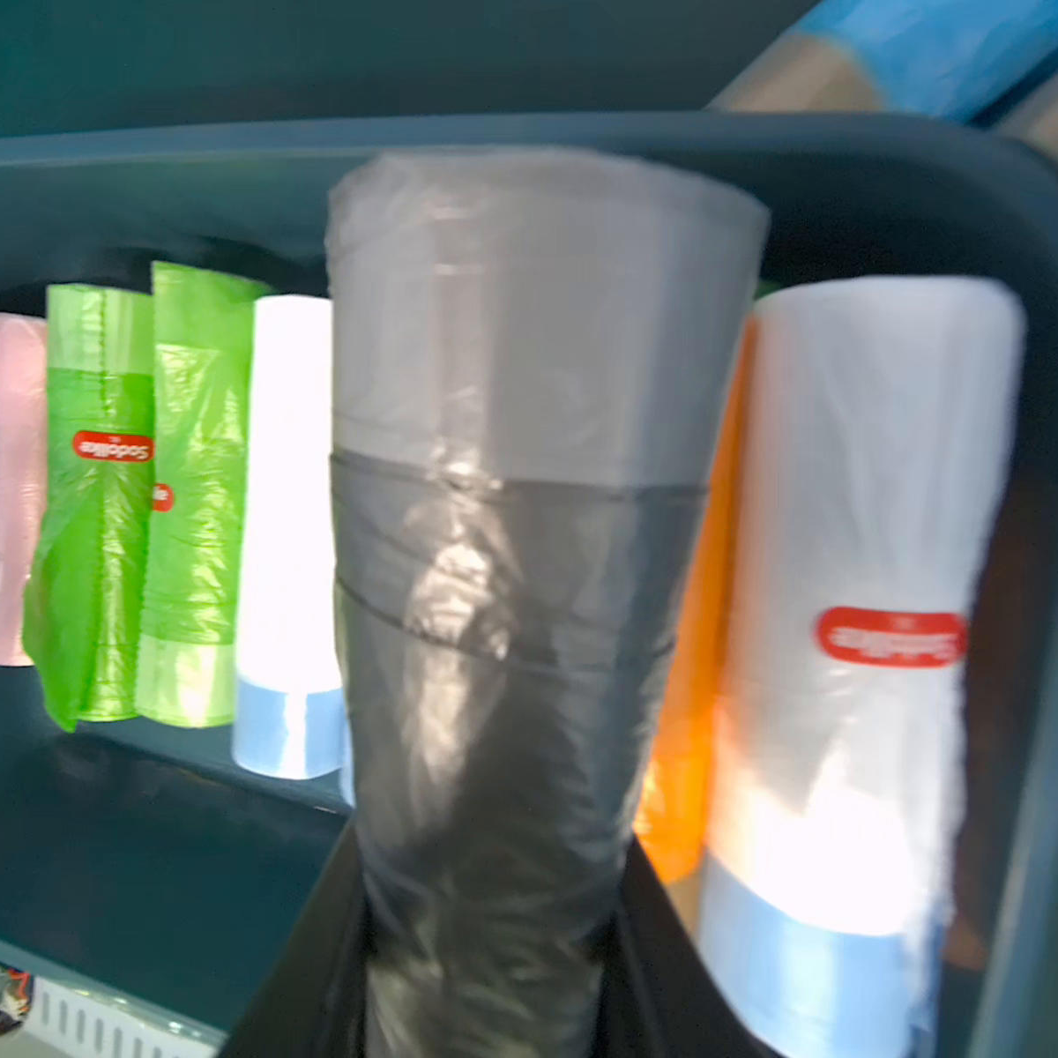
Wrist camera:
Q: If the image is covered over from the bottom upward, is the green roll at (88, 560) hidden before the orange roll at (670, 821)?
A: no
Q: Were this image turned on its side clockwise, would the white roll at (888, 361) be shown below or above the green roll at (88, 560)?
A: below
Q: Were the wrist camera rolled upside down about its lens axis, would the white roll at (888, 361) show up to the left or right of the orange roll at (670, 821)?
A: left
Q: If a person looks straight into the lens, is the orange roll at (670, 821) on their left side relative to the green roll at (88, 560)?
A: yes
